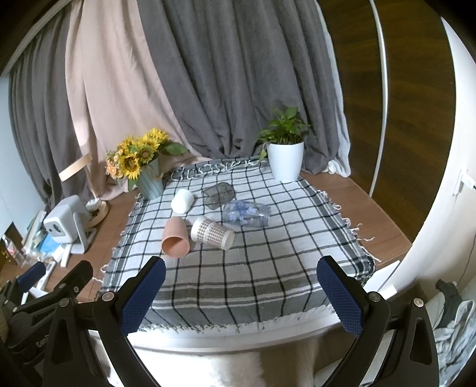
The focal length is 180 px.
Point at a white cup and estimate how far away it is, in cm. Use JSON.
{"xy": [184, 198], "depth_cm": 58.3}
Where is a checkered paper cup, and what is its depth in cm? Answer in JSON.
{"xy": [205, 231], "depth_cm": 43.8}
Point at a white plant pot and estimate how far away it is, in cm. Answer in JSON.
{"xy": [285, 157], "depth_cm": 61.7}
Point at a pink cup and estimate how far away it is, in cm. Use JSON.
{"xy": [175, 245], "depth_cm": 45.4}
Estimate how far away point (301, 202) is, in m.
0.570
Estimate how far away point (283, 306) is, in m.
0.360
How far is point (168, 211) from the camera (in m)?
0.625
